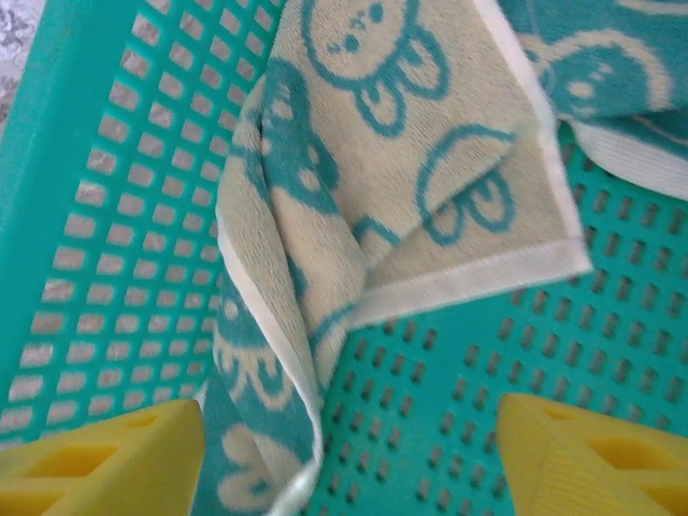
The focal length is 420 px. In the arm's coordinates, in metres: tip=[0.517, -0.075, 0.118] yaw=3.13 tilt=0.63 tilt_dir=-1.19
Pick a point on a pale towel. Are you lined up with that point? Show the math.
Pale towel: pixel (409, 161)
Where the gripper would land if lowered straight down: (407, 367)
Offset right in the image ≈ 0.008 m
Offset up in the image ≈ 0.081 m
Image right, in the arm's axes = (cos(yaw), sin(yaw)) = (cos(3.13), sin(3.13)) = (-1.000, 0.012)
Image up, in the arm's axes = (-sin(yaw), cos(yaw)) = (-0.012, -1.000)
Move = offset right × image right + offset up × image up = 0.008 × (-1.000, 0.012) + 0.081 × (-0.012, -1.000) = (-0.009, -0.081) m
Target = tip + move = (0.517, -0.075) + (-0.009, -0.081) = (0.508, -0.156) m
Length of the move = √((-0.009)² + (-0.081)²) = 0.081 m
Lined up (within 0.02 m)? 0.081 ≥ 0.02, so no
